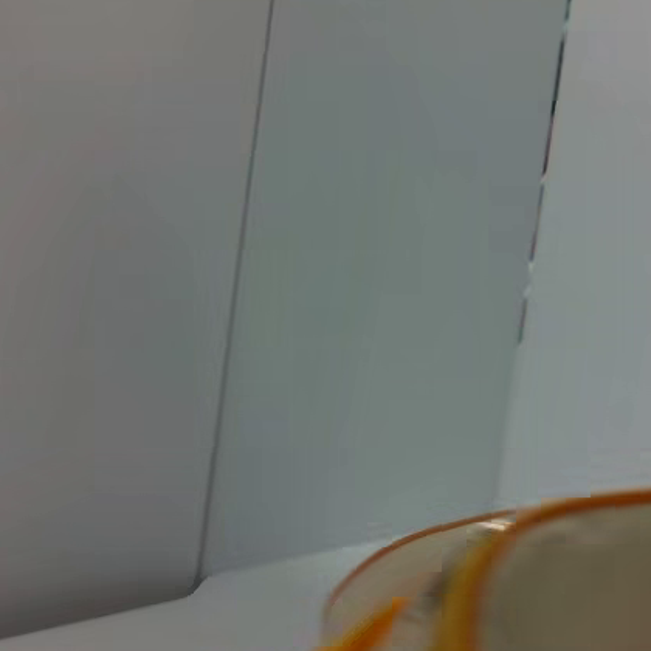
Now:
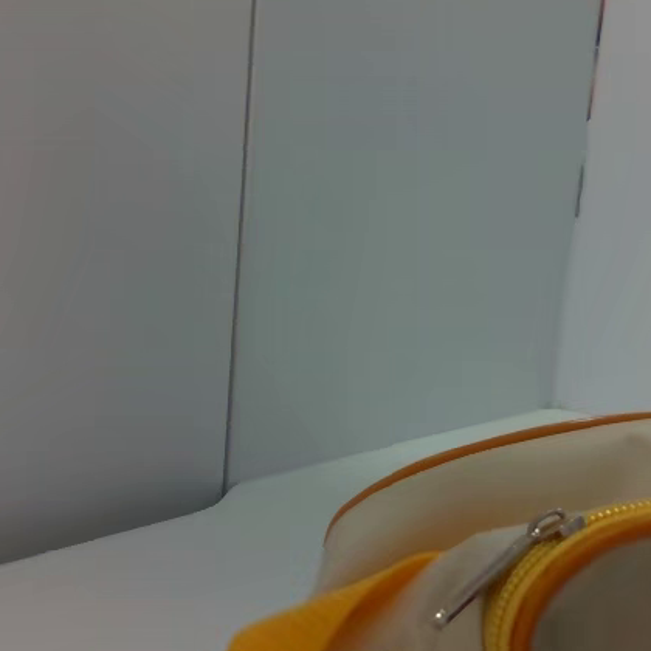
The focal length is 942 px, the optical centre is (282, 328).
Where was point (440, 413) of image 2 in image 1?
[395, 517]
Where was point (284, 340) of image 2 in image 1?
[260, 443]
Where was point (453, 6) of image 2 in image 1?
[418, 156]
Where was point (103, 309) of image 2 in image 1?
[106, 407]
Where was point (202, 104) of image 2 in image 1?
[204, 231]
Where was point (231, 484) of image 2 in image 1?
[204, 576]
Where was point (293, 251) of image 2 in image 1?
[273, 363]
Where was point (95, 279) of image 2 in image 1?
[102, 381]
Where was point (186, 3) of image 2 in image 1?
[197, 146]
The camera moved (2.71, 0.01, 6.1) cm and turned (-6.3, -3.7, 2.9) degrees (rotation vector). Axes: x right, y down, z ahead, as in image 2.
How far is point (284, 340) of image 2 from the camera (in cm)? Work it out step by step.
Same point in image 1: (260, 443)
Lens distortion: small
Without the rotation = (260, 443) rotated by (6.3, 3.7, -2.9) degrees = (324, 338)
Parallax in x = 324 - 284 = 40 px
Pixels from centre = 324 - 282 = 42 px
Depth = (focal length * move right - pixels from centre * move ahead) / parallax = (942 * 2.71 - 42 * 6.1) / 40 = (2552.82 - 256.2) / 40 = 2296.62 / 40 = 57.4 cm
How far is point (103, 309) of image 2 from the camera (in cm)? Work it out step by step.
Same point in image 1: (106, 407)
Lens distortion: small
Without the rotation = (106, 407) rotated by (6.3, 3.7, -2.9) degrees = (170, 310)
Parallax in x = 170 - 103 = 67 px
Pixels from centre = 170 - 282 = -112 px
Depth = (focal length * move right - pixels from centre * move ahead) / parallax = (942 * 2.71 - (-112) * 6.1) / 67 = (2552.82 - (-683.2)) / 67 = 3236.02 / 67 = 48.3 cm
